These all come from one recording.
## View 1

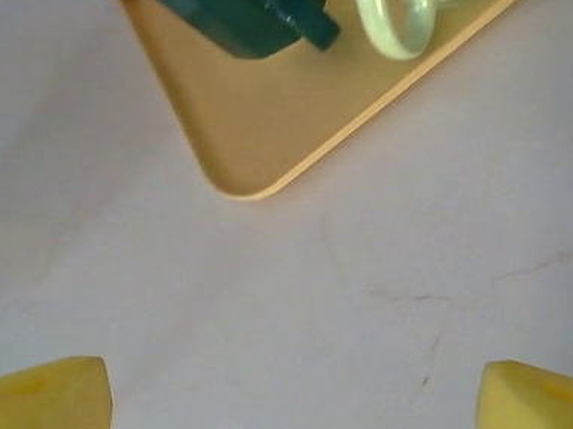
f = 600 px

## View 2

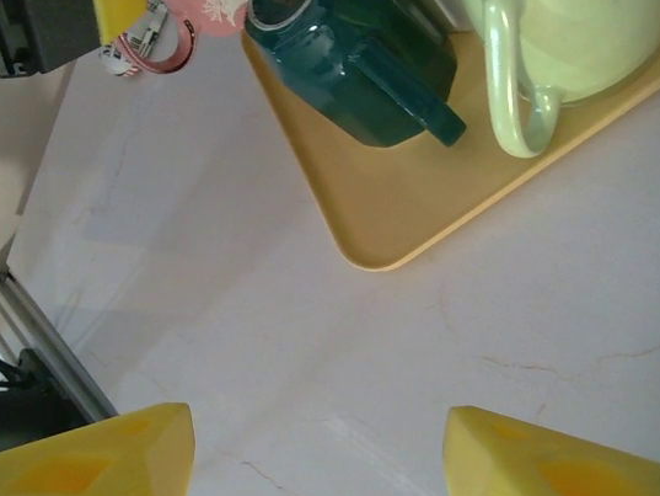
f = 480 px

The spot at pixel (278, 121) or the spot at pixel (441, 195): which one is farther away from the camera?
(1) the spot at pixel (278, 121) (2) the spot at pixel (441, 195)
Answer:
1
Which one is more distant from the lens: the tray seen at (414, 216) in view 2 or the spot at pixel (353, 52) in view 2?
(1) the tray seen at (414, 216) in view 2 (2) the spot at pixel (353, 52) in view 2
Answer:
1
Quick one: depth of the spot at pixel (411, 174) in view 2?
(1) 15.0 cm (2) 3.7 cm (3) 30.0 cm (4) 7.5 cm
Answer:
3
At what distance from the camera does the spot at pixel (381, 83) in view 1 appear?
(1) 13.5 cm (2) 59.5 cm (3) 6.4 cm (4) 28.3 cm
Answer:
4
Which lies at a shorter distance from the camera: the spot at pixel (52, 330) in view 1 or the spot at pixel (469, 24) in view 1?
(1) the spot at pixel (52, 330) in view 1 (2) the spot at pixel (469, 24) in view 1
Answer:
2
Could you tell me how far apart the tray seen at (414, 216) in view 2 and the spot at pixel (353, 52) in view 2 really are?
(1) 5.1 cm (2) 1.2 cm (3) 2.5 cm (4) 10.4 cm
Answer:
4
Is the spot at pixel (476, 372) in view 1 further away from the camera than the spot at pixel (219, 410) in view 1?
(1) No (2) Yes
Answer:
1
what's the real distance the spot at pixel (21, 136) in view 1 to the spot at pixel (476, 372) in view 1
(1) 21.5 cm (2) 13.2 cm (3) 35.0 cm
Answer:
3
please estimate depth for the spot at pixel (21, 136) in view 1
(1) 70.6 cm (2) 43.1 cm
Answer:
2
